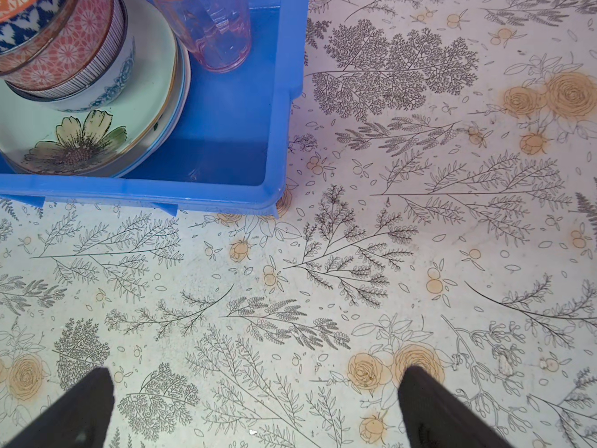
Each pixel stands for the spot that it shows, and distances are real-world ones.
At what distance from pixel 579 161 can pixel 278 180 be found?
0.885 ft

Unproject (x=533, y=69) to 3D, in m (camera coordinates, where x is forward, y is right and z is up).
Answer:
(0.308, 0.213, 0.134)

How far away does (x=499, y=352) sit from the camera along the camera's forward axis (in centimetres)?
26.5

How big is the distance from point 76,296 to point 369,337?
0.922 ft

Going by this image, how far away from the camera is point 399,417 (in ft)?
0.843

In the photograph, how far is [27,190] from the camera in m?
0.192

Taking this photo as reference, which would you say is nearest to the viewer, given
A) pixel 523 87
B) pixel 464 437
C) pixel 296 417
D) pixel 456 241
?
pixel 464 437

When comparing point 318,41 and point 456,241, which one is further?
point 318,41

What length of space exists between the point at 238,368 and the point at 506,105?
0.328 m

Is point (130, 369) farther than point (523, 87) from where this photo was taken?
No

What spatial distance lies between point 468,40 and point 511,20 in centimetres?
4.3

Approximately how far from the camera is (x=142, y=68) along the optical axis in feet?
0.899

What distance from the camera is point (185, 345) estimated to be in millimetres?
267

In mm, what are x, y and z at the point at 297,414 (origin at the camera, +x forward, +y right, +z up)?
(257, -3, -147)

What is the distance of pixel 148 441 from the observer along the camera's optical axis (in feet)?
0.830

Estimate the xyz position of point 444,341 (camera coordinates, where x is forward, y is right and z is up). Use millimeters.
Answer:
(267, 115, -89)

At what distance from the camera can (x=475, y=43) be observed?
1.032 ft

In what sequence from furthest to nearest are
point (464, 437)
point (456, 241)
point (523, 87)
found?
point (523, 87), point (456, 241), point (464, 437)

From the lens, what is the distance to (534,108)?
301mm

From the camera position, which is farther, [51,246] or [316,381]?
[51,246]

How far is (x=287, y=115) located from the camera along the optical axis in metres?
0.199

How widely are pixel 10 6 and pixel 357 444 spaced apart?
1.397 ft

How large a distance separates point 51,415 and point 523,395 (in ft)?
1.011
